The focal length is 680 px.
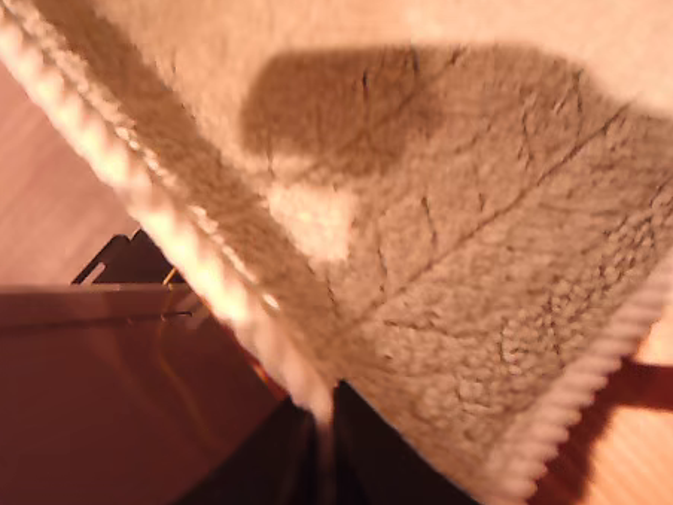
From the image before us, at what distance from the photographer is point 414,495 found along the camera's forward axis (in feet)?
0.288

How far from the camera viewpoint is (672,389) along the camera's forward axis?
183 mm

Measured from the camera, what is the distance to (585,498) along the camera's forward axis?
0.625ft

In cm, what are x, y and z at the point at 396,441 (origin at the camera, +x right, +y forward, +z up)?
(0.9, 10.3, -2.9)

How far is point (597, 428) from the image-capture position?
189 millimetres

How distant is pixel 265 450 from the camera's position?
100mm

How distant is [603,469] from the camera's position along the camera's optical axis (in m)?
0.189

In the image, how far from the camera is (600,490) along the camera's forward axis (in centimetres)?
18.9

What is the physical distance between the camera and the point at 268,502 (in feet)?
0.281

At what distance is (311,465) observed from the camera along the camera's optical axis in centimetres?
11.3
